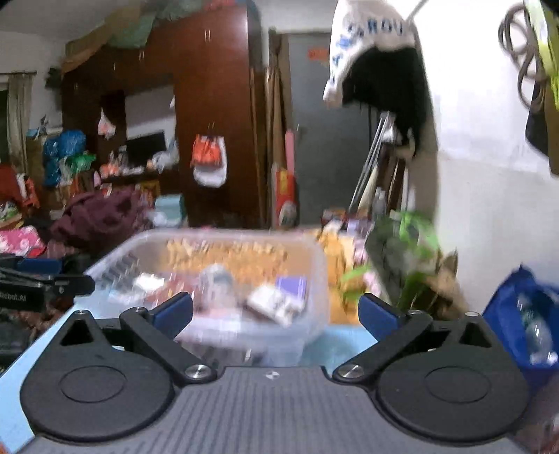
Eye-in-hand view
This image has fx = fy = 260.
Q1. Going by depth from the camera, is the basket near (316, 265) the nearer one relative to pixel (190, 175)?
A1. Yep.

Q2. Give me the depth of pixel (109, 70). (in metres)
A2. 2.084m.

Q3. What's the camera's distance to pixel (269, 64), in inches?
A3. 92.8in.

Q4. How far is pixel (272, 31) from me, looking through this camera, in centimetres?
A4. 221.9cm.

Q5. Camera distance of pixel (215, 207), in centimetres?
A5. 250.5cm.

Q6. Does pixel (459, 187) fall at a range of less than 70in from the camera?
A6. Yep.

